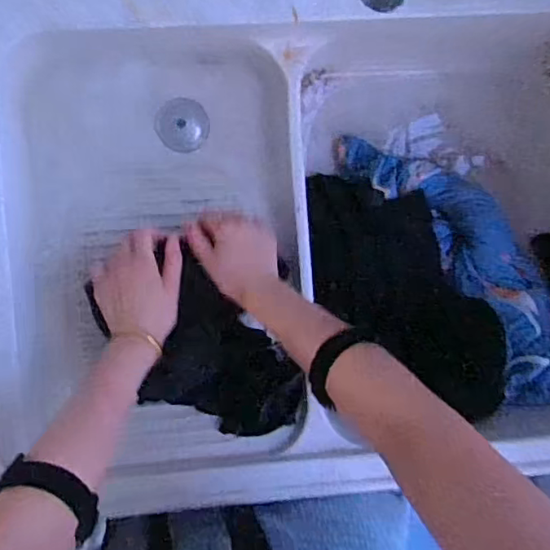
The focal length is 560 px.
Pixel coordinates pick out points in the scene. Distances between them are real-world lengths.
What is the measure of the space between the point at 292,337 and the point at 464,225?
0.38 meters

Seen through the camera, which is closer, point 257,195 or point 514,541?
point 514,541

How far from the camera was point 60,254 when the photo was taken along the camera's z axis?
2.157 ft

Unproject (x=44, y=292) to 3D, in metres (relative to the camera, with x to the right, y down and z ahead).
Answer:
(-0.263, 0.019, 0.628)

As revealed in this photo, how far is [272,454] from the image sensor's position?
0.66 m

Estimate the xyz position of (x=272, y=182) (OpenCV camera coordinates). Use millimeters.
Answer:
(-5, -117, 696)

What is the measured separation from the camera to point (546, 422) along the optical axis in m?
0.73

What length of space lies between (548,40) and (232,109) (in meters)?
0.44

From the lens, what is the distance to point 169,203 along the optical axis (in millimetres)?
696

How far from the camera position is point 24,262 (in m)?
0.60

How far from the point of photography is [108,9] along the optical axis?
1.844 ft

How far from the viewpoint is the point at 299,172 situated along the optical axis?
2.180 feet

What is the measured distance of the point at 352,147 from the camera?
0.77 m

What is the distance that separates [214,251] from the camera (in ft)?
1.95

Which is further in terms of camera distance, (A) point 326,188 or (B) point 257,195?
(A) point 326,188

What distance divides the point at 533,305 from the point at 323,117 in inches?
14.95

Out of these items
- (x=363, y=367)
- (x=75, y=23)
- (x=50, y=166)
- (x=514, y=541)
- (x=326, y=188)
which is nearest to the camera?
(x=514, y=541)

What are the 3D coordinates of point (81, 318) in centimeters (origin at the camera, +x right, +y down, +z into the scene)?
(-23.8, 5.1, 67.9)

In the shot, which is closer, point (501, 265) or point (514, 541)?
point (514, 541)

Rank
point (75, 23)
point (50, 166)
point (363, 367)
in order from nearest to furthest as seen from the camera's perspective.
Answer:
point (363, 367) → point (75, 23) → point (50, 166)

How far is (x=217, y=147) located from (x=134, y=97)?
0.387ft

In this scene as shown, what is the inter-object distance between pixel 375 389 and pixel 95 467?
0.23m

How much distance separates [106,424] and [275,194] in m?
0.34
